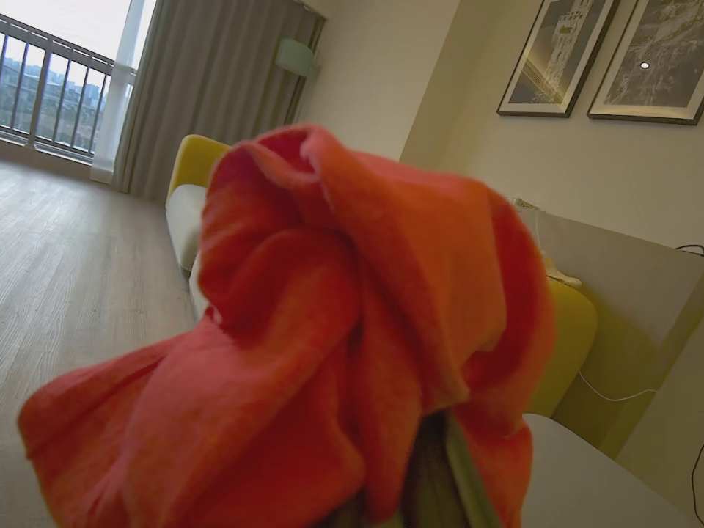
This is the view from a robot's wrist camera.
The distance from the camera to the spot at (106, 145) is 303.8 cm.
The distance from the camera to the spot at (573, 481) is 59.7 cm.
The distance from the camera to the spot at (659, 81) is 123.4 cm.
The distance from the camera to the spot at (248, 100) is 331.7 cm.
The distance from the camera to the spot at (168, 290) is 160.0 cm.
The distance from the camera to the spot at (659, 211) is 117.8 cm.
